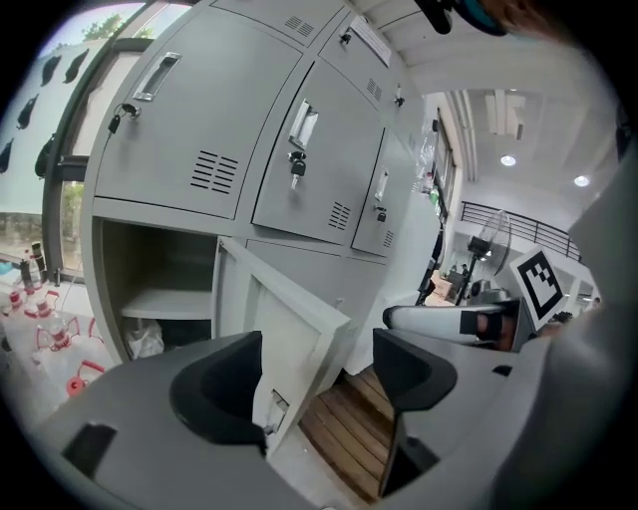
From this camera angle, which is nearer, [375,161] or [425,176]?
[375,161]

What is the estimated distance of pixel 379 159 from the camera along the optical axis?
405 mm

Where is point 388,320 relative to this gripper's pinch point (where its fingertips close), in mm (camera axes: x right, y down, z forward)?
(55, 3, 12)

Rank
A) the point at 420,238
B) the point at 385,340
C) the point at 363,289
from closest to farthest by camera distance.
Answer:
the point at 385,340 < the point at 363,289 < the point at 420,238

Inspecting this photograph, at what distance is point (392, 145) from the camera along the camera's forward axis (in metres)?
0.425

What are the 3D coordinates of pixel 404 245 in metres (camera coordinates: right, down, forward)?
(0.389, -0.051, 0.625)

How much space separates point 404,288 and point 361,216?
53.5cm

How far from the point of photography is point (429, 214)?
665 millimetres

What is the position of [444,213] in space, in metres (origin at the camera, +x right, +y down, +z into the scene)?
(3.872, -1.329, 3.746)

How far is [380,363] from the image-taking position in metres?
0.072

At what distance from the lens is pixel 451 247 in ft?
14.167

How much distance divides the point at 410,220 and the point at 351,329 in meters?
0.548

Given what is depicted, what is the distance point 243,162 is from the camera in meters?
0.222

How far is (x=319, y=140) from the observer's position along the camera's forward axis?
27.7 centimetres

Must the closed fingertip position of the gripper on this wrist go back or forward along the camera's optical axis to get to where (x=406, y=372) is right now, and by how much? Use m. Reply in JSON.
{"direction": "back", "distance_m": 0.059}

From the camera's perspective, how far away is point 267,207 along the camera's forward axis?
0.853 feet

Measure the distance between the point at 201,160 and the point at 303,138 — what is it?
0.189 metres

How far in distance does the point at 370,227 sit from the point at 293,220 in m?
0.278

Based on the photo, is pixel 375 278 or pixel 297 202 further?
pixel 375 278

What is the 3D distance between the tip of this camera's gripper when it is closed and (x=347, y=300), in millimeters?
442

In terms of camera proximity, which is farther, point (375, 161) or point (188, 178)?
point (375, 161)

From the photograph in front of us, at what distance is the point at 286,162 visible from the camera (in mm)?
252

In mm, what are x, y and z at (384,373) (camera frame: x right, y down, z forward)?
(36, 64, 67)

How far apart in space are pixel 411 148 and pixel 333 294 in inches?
26.76

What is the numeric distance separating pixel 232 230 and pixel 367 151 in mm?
406

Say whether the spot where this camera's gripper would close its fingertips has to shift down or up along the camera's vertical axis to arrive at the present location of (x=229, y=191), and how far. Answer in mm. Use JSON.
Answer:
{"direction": "up", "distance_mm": 165}

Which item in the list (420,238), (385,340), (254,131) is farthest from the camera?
(420,238)
